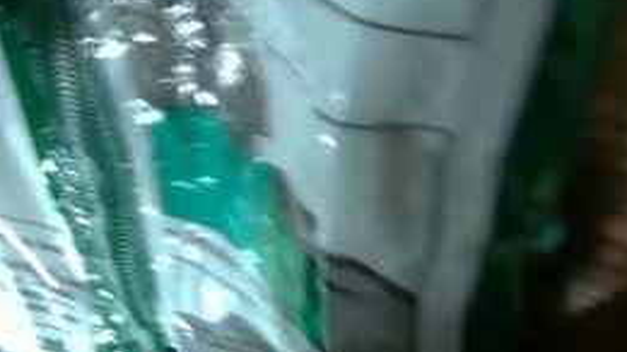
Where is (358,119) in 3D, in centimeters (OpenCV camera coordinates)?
(0.4, -0.5, 7.3)

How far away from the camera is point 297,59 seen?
0.075 m

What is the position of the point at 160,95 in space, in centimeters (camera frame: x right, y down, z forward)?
(-1.8, -1.0, 9.5)

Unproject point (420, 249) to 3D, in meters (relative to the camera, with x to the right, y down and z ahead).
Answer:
(0.011, 0.007, 0.080)

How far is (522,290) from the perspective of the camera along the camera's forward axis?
8.2 centimetres

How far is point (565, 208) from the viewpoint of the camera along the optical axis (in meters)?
0.077

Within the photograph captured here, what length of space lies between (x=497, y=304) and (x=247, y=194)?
3.1cm

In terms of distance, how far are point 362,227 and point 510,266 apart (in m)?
0.015

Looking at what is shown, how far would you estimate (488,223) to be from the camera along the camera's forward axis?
76 mm

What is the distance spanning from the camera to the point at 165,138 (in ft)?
0.324

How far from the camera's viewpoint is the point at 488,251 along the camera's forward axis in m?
0.078

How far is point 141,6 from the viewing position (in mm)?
90

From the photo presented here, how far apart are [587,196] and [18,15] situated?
0.256 ft

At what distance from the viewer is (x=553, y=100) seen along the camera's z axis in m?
0.068

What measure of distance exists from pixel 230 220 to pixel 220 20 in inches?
1.06

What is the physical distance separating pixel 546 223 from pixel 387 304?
0.063ft

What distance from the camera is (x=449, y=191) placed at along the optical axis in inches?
2.95
